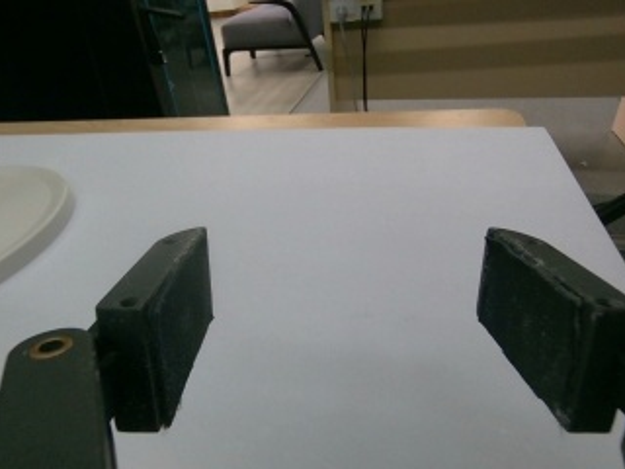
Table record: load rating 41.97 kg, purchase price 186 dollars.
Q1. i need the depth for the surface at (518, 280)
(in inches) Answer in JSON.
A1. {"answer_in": 3.4}

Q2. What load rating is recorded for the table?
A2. The table's recorded load rating is 41.97 kg.

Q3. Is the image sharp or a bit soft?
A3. It is a bit soft and grainy, with fairly dim lighting.

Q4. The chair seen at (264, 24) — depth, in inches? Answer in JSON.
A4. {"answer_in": 124.6}

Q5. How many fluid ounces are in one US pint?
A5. 16 fluid ounces

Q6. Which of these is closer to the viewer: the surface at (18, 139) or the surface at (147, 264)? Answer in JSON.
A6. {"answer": "surface at (147, 264)"}

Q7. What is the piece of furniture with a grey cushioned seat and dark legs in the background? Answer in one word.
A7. Chair

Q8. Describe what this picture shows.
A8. Two dark gripper fingers are held open over a mostly empty white tabletop, with part of a pale round item at the left and a room behind.

